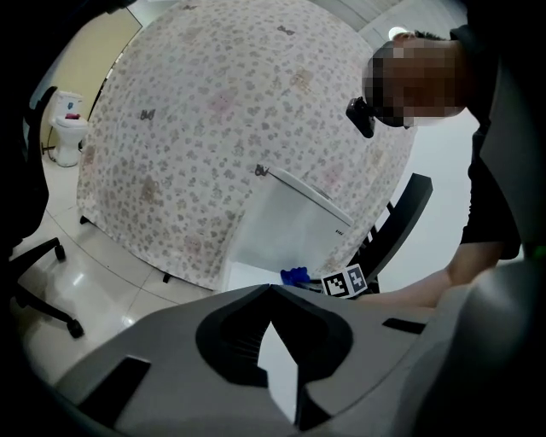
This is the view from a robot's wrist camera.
Input: How far does the camera sit from the spot at (194, 159)?
Output: 44.7cm.
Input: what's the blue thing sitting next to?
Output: it's next to the black and white square marker, by the white box.
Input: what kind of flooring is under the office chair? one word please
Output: tile
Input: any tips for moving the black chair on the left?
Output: roll it slowly on its wheels and keep it clear of the hanging patterned fabric.
Input: Measure the straight-line distance from the cloth at (294, 276) to the spot at (217, 191).
Output: 44.3cm.
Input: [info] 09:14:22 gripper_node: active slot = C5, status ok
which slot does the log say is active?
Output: the active slot is C5.
